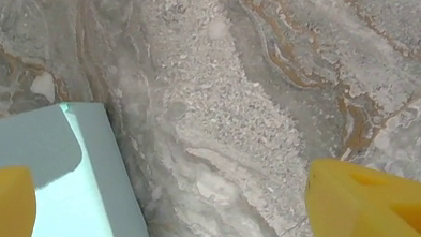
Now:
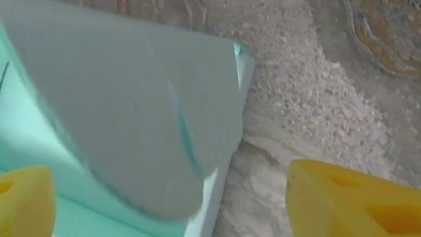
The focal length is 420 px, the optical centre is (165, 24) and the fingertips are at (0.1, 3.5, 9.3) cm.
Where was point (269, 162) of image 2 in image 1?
[210, 169]
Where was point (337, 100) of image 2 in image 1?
[259, 113]
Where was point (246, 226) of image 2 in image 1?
[197, 223]
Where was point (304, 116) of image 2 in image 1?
[234, 128]
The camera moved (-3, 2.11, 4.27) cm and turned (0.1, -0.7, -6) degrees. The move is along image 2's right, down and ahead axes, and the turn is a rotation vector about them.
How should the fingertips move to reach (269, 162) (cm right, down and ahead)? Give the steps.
Same point in image 1: (210, 169)
Lens distortion: small
With the camera's turn undone = (210, 169) rotated by (-0.1, 0.7, 6) degrees = (200, 174)
Disparity in x = 200 - 269 = -69 px
Pixels from centre = 200 - 165 = 35 px
Depth = (focal length * move right - pixels from centre * move ahead) / disparity = (420 * (-3) - 35 * 4.27) / (-69) = (-1260 - 149.45) / (-69) = -1409.45 / (-69) = 20.4 cm
Right of the camera = (x - centre x) * depth / focal length = (269 - 165) * 20.4 / 420 = 5.1 cm
Down from the camera = (y - centre y) * depth / focal length = (162 - 24) * 20.4 / 420 = 6.7 cm
Offset = (right, down, depth) - fingertips = (5.1, 6.7, 20.4) - (0.1, 3.5, 9.3) = (5.0, 3.2, 11.1) cm
If I closed now, would that point be between the fingertips? no
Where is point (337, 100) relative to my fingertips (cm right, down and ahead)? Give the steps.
Same point in image 1: (259, 113)
Lens distortion: small
With the camera's turn undone = (259, 113) rotated by (-0.1, 0.7, 6) degrees = (255, 124)
Disparity in x = 255 - 337 = -82 px
Pixels from centre = 255 - 165 = 90 px
Depth = (focal length * move right - pixels from centre * move ahead) / disparity = (420 * (-3) - 90 * 4.27) / (-82) = (-1260 - 384.3) / (-82) = -1644.3 / (-82) = 20.1 cm
Right of the camera = (x - centre x) * depth / focal length = (337 - 165) * 20.1 / 420 = 8.2 cm
Down from the camera = (y - centre y) * depth / focal length = (100 - 24) * 20.1 / 420 = 3.6 cm
Offset = (right, down, depth) - fingertips = (8.2, 3.6, 20.1) - (0.1, 3.5, 9.3) = (8.1, 0.1, 10.8) cm
If I closed now, would that point be between the fingertips? no
